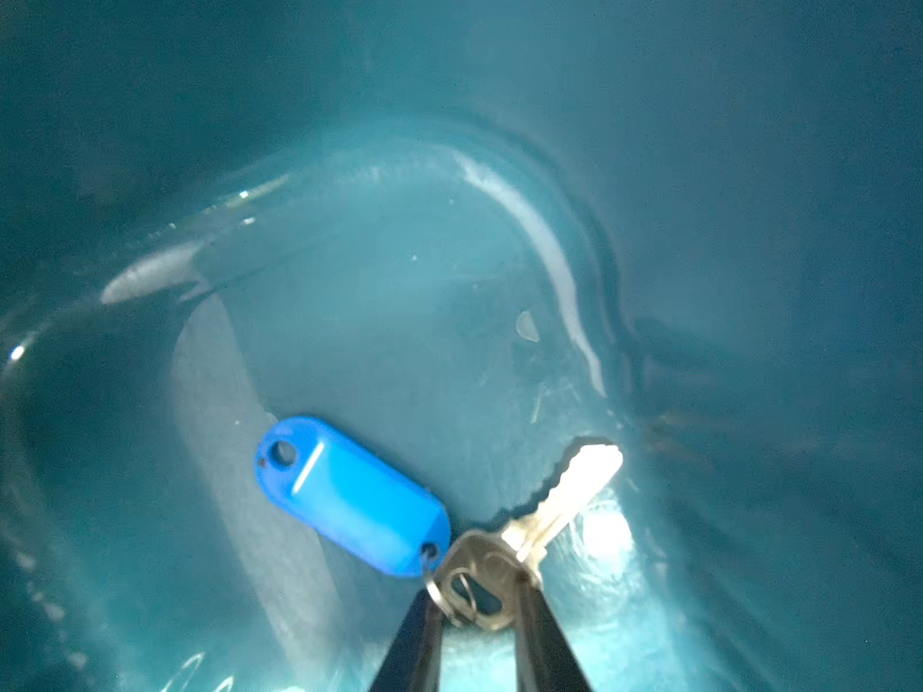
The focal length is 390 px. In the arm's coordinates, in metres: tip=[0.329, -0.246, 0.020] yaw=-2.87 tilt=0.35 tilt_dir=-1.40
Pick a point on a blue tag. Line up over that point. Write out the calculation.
Blue tag: pixel (349, 497)
Going straight down, the gripper lands at: (469, 587)
Offset right in the image ≈ -0.025 m
Offset up in the image ≈ 0.027 m
Image right, in the arm's axes = (cos(yaw), sin(yaw)) = (cos(-2.87), sin(-2.87)) = (-0.963, -0.268)
Image up, in the arm's axes = (-sin(yaw), cos(yaw)) = (0.268, -0.963)
Move = offset right × image right + offset up × image up = -0.025 × (-0.963, -0.268) + 0.027 × (0.268, -0.963) = (0.031, -0.019) m
New position = tip + move = (0.329, -0.246) + (0.031, -0.019) = (0.360, -0.265) m
Distance to move = √(0.031² + (-0.019)²) = 0.036 m
Lined up before moving (within 0.02 m)? 0.036 ≥ 0.02, so no
